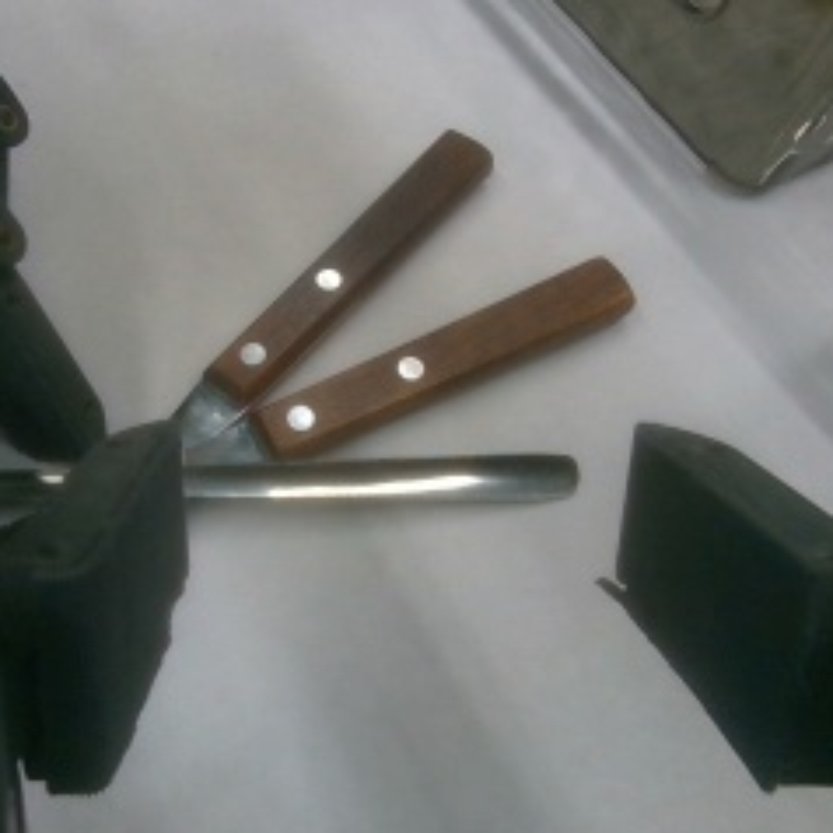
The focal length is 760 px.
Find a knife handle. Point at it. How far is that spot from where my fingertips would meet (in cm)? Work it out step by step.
Where the fingertips would meet: at (395, 465), depth ≈ 11.2 cm
Knife handle: at (575, 302), depth ≈ 18.1 cm
Forward = object depth - fingertip depth = 18.1 - 11.2 = 6.9 cm
Right of the fingertips ≈ 4.9 cm
Down from the fingertips ≈ -3.5 cm
Straight-line distance = √(forward² + right² + down²) = √(6.9² + 4.9² + (-3.5)²) = 9.2 cm
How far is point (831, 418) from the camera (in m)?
0.18
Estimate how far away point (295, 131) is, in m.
0.21
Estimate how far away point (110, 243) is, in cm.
19.5
